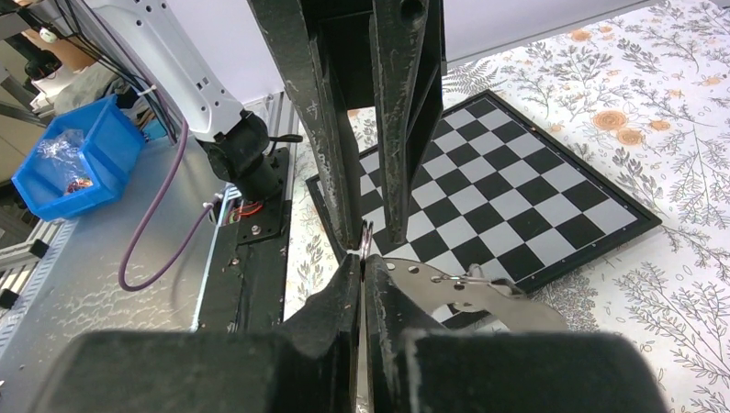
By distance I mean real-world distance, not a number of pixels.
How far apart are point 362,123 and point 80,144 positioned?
54.9 centimetres

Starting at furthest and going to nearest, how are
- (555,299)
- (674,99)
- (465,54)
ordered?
(465,54) → (674,99) → (555,299)

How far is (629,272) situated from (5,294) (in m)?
0.917

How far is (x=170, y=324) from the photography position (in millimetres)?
527

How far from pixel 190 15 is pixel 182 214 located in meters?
0.368

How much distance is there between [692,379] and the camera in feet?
1.049

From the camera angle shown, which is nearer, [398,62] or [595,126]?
[398,62]

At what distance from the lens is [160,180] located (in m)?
0.773

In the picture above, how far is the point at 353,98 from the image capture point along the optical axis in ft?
0.632

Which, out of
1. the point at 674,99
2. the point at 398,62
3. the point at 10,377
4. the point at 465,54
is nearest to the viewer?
the point at 398,62

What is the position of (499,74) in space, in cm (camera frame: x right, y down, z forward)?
(22.5, -22.0, 66.2)

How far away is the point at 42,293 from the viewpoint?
0.656 meters

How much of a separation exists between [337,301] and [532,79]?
0.641 meters

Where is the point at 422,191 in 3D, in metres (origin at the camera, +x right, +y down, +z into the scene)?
(0.075, -0.019, 0.516)

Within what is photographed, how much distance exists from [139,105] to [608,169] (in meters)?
0.948

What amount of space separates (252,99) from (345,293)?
0.842 meters

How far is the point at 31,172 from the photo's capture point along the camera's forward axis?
2.472ft

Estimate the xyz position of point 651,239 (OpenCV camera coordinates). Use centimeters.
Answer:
(29.6, 3.4, 40.5)

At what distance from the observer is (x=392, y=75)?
0.443ft

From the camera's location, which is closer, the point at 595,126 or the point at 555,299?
the point at 555,299

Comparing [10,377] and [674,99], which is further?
[10,377]

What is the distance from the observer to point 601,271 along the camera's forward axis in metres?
0.399

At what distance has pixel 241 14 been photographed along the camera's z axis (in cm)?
73.4
